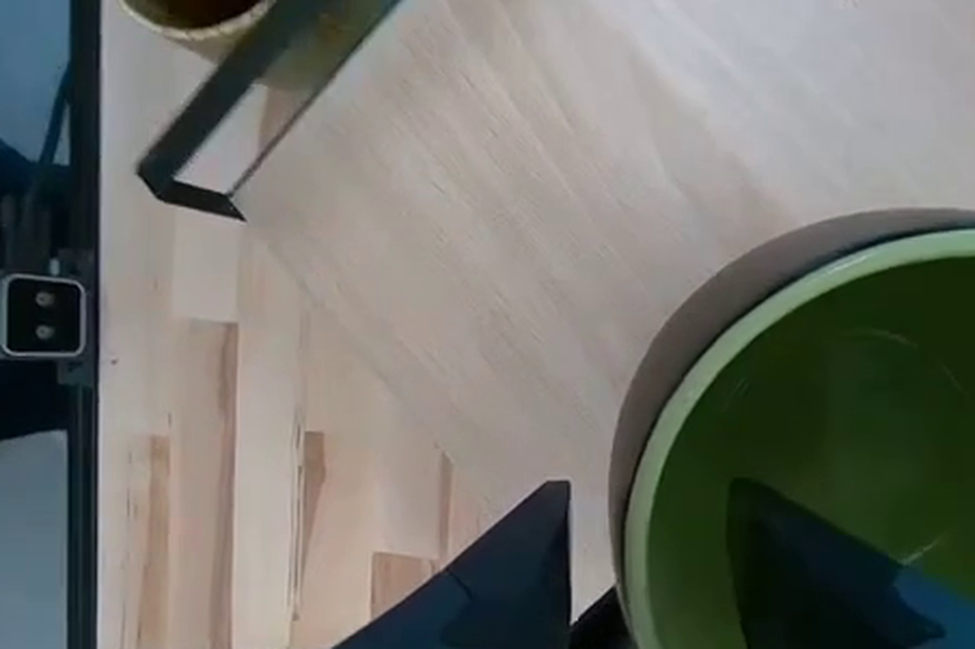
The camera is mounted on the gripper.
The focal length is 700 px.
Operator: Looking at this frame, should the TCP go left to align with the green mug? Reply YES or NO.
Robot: NO.
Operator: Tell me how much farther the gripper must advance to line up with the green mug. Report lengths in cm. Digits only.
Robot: 2.6
